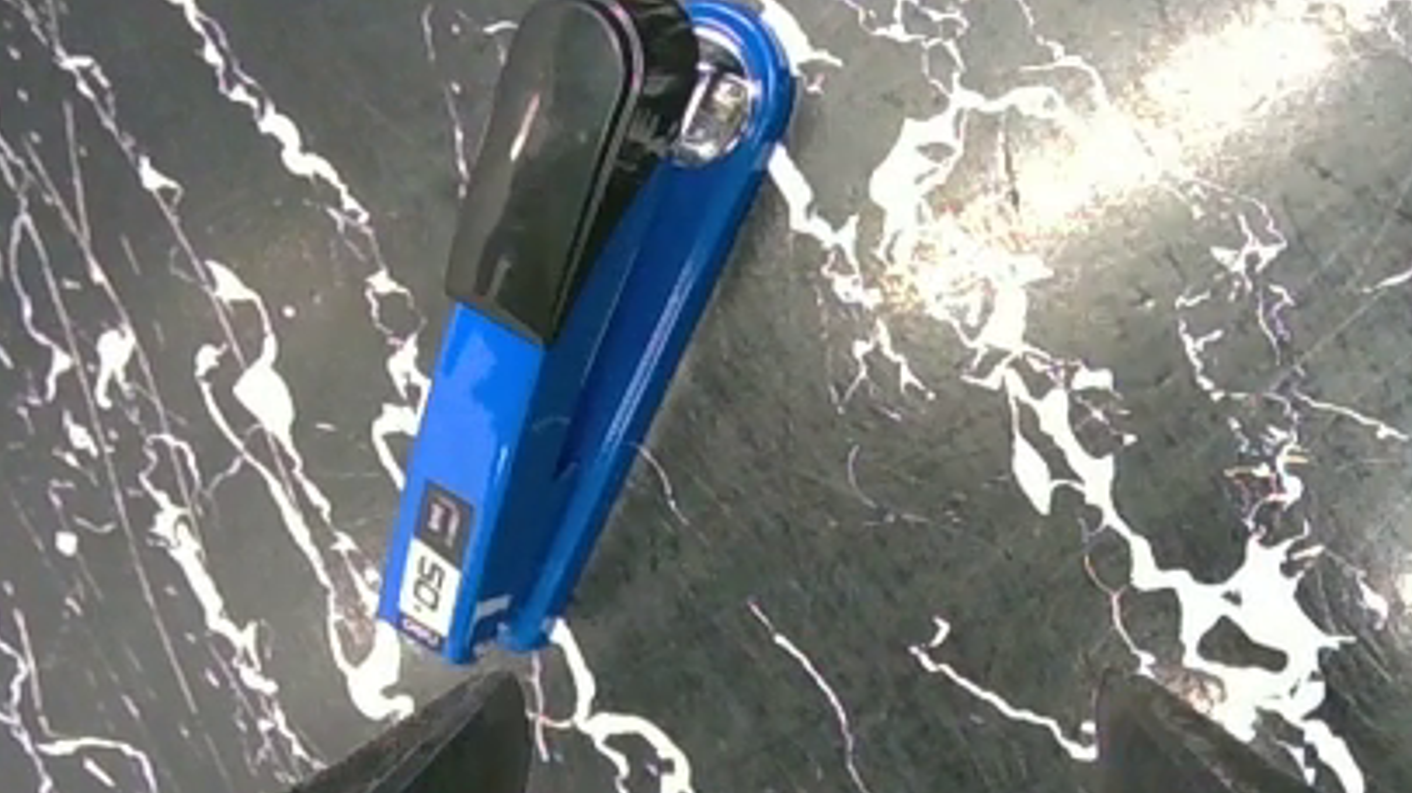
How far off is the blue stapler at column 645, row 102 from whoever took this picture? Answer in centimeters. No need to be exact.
24 cm
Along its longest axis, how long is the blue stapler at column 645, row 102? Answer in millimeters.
144 mm
